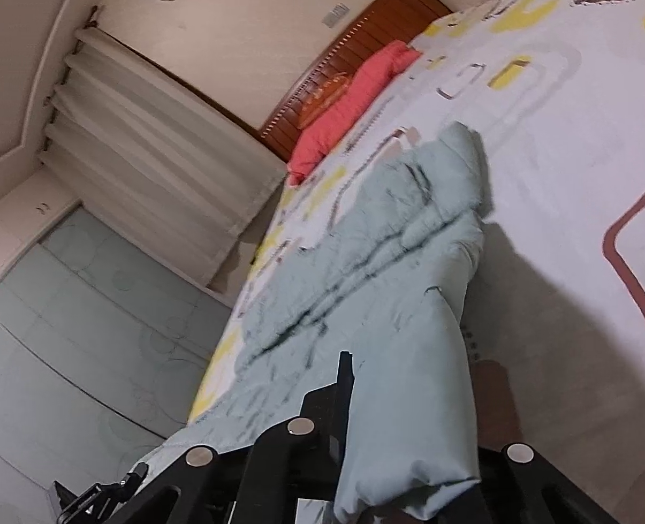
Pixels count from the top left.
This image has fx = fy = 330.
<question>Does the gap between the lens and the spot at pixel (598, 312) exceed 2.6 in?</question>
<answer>yes</answer>
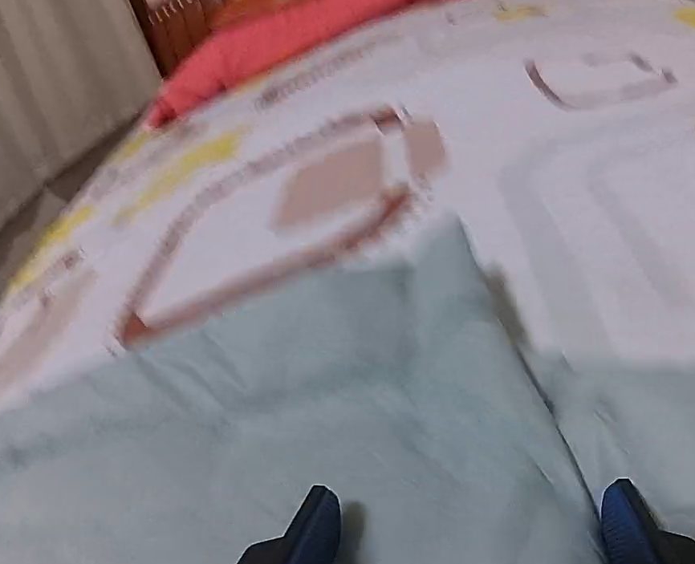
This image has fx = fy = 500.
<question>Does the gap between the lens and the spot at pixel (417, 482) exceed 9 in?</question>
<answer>no</answer>
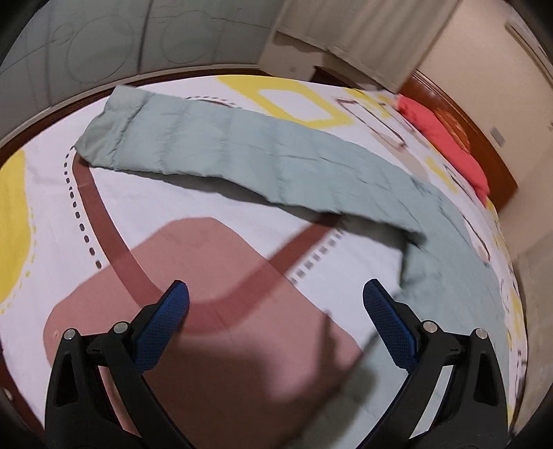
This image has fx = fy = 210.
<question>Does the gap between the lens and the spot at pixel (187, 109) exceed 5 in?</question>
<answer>yes</answer>
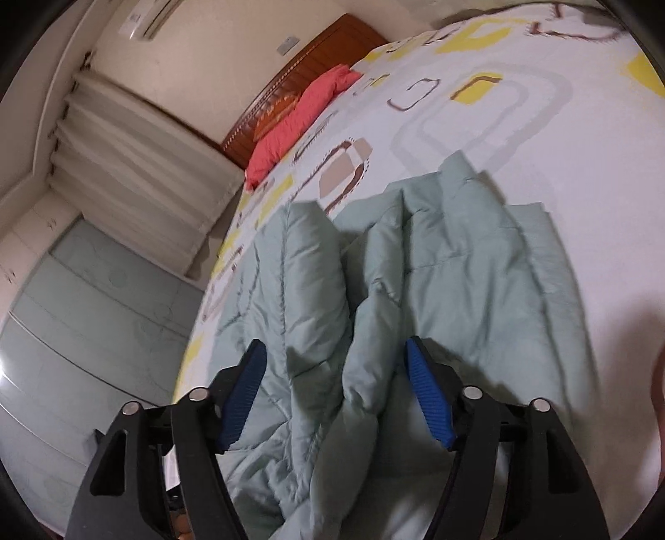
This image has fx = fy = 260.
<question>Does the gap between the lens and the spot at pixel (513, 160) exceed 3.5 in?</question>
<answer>yes</answer>
